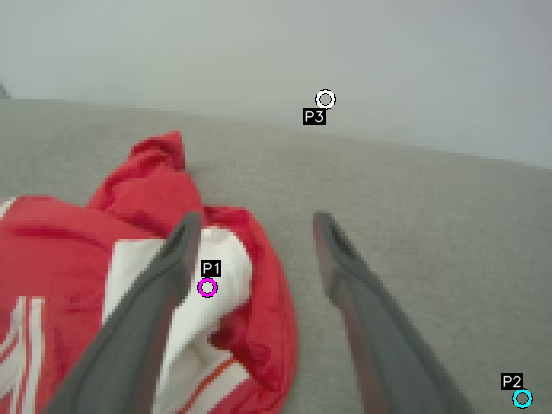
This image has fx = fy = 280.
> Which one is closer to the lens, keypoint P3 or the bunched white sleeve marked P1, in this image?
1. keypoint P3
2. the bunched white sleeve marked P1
2.
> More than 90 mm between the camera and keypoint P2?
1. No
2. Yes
2.
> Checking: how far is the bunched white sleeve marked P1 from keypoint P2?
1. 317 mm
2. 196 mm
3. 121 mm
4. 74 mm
2.
